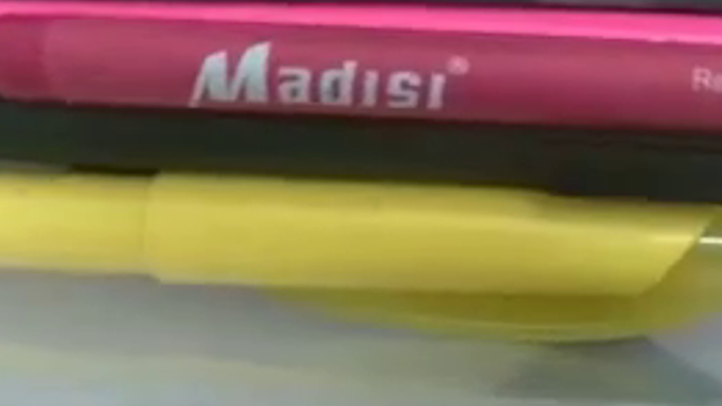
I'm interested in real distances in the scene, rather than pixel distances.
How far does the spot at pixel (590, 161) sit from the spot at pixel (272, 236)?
Approximately 29 mm.
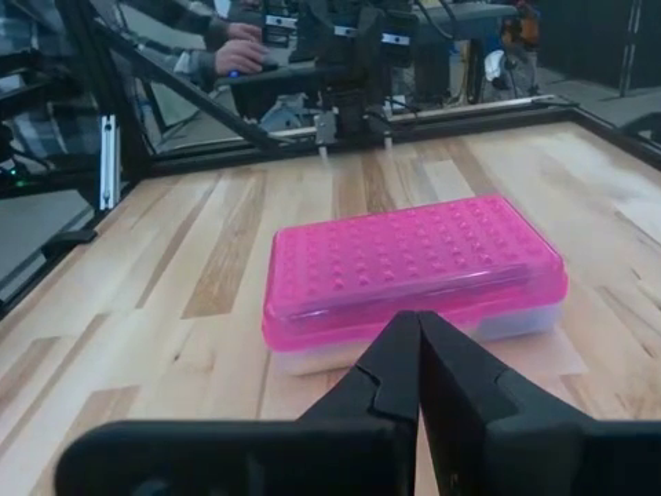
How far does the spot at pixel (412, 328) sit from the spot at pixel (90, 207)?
Approximately 705 mm.
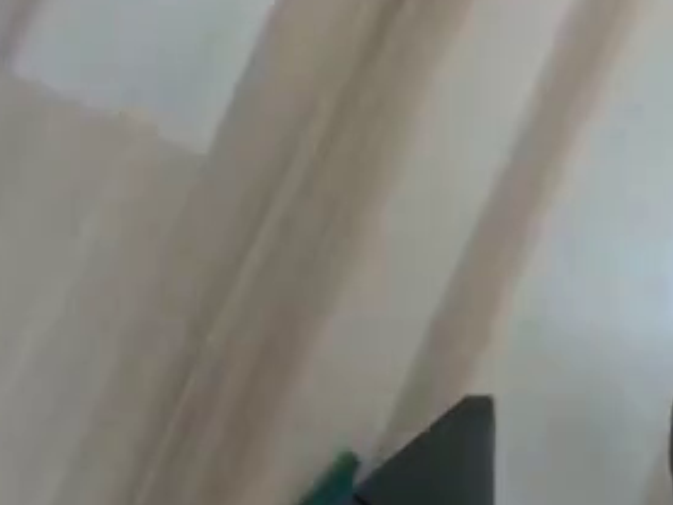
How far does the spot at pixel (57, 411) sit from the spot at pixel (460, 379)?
Approximately 63 mm.
